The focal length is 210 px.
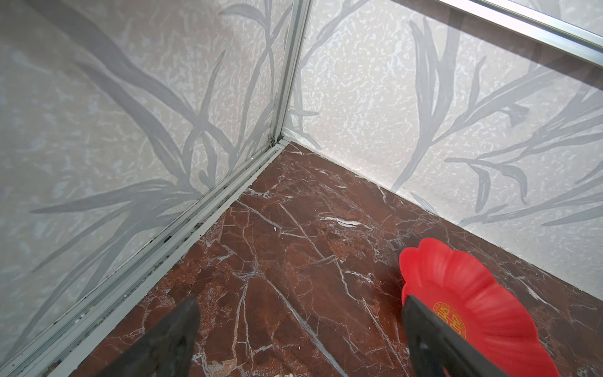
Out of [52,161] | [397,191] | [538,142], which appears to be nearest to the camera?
[52,161]

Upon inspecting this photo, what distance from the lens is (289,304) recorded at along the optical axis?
1.053 ft

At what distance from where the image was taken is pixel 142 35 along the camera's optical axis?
0.753 feet

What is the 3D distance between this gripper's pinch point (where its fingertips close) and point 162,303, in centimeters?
27.3

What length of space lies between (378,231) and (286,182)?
23.6 centimetres

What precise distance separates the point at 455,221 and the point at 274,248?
1.768 feet

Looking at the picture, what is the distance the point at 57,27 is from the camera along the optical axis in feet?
0.56

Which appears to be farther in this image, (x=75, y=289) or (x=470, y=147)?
(x=470, y=147)

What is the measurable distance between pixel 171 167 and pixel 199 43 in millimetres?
182

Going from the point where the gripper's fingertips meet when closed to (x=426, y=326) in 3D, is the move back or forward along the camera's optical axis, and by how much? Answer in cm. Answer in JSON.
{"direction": "back", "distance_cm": 1.8}

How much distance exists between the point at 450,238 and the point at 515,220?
182 mm

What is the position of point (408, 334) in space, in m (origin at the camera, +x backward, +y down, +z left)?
(-0.090, 0.058, -0.046)

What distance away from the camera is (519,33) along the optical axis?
0.36 metres

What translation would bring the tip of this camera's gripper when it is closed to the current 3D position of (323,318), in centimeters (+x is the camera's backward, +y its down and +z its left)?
(-22.7, 13.5, -3.6)

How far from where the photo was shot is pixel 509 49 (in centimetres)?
39.5

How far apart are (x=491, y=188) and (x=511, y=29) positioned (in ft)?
1.09

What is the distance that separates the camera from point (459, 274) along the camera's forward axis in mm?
417

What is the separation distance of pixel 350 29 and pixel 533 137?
446 mm

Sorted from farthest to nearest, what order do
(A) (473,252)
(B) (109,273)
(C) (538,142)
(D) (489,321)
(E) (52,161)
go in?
(A) (473,252) → (C) (538,142) → (D) (489,321) → (B) (109,273) → (E) (52,161)

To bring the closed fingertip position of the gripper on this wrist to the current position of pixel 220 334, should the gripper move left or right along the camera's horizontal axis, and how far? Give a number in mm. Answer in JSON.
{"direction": "left", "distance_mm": 102}

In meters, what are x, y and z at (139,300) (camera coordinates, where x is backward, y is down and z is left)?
(-0.274, 0.136, 0.209)

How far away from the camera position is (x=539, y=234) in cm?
53.7

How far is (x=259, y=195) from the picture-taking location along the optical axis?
1.474 ft

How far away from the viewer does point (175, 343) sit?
0.255 feet

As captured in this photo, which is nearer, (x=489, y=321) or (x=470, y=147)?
(x=489, y=321)

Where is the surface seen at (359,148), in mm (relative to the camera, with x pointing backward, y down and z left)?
(-604, -106, -170)

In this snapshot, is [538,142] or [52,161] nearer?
[52,161]
